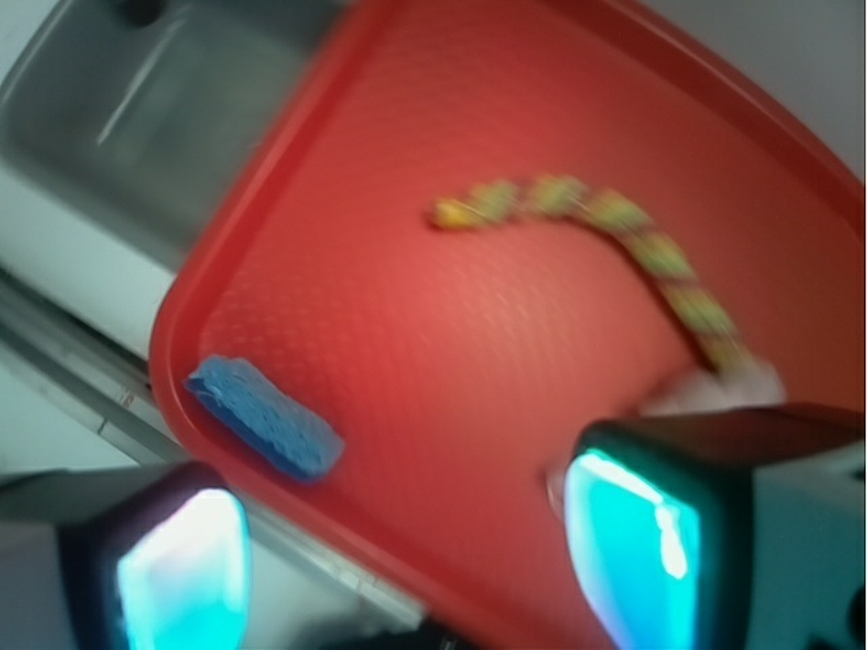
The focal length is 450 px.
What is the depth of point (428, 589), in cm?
19.5
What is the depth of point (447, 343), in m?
0.208
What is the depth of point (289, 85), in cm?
21.4
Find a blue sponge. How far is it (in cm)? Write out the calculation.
Location: (300, 443)
Opposite edges: (200, 364), (329, 467)
Apparent span = sqrt((329 - 200)**2 + (467 - 364)**2) = 165 px
Actual span ~ 6.6 cm
Depth = focal length * actual span / apparent span = 450 * 6.6 / 165 = 18.0 cm
